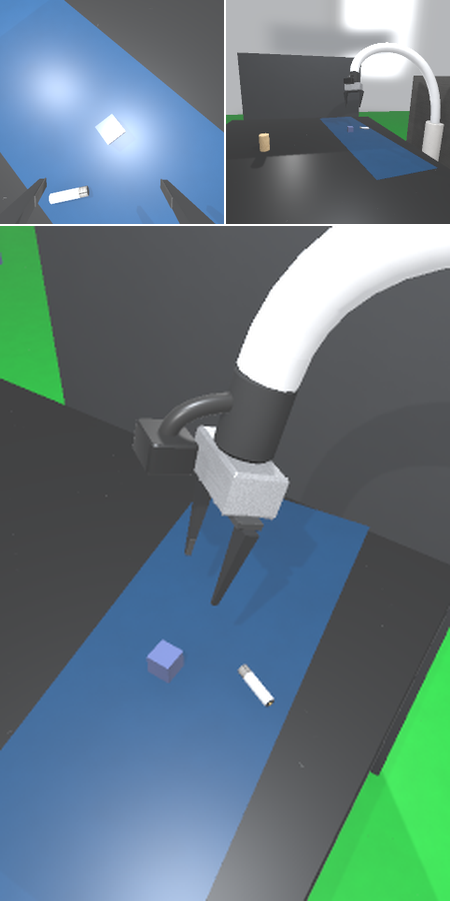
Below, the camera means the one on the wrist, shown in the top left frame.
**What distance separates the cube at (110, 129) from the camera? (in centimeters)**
19.8 centimeters

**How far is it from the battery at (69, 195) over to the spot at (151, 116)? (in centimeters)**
12.8 centimeters

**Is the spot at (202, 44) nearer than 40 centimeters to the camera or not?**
yes

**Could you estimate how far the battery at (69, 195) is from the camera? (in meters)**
0.206 meters

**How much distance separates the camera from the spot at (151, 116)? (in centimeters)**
22.1 centimeters

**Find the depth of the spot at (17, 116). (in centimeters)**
23.4 centimeters

